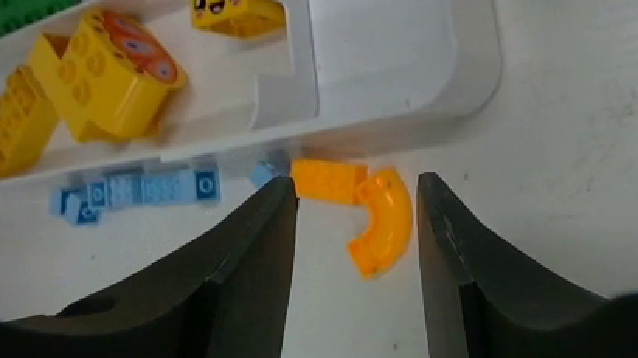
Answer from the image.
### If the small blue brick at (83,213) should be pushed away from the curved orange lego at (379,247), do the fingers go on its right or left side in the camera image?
right

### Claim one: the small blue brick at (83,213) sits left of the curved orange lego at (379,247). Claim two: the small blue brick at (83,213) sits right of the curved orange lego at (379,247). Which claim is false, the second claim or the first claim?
the second claim

